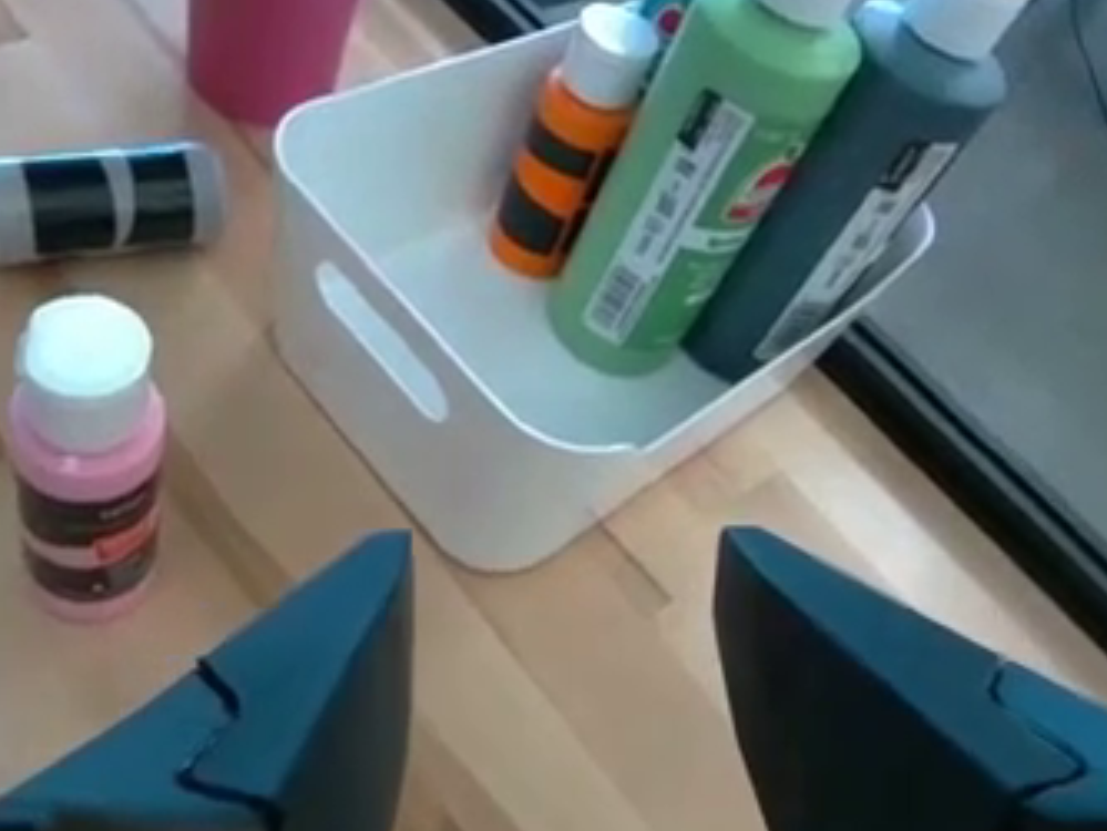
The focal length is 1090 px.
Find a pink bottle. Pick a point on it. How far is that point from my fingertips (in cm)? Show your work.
Where the fingertips would meet: at (590, 583), depth ≈ 10.9 cm
Pink bottle: at (88, 410), depth ≈ 22.0 cm
Forward = object depth - fingertip depth = 22.0 - 10.9 = 11.1 cm
Right of the fingertips ≈ -9.1 cm
Down from the fingertips ≈ -1.6 cm
Straight-line distance = √(forward² + right² + down²) = √(11.1² + (-9.1)² + (-1.6)²) = 14.4 cm
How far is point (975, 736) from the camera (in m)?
0.066
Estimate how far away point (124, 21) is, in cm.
43.9
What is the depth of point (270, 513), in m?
0.324
